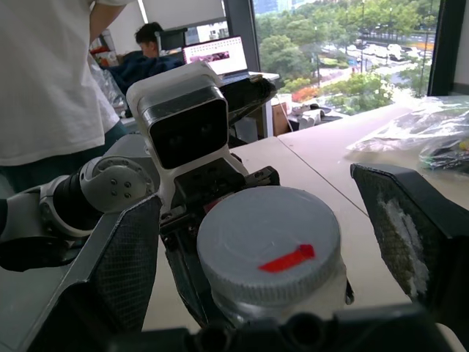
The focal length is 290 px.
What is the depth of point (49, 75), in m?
0.830
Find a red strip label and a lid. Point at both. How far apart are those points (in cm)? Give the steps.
Red strip label: pixel (281, 264), depth ≈ 7.7 cm
Lid: pixel (269, 238), depth ≈ 8.5 cm
Difference in the image plane ≈ 0.5 cm
Depth difference = 8.5 - 7.7 = 0.8 cm
Straight-line distance = sqrt(difference in the image plane^2 + depth difference^2) = sqrt(0.5^2 + 0.8^2) = 0.9 cm
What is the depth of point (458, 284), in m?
0.060
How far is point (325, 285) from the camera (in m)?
0.076
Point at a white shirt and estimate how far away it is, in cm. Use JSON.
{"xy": [56, 113], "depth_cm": 85.7}
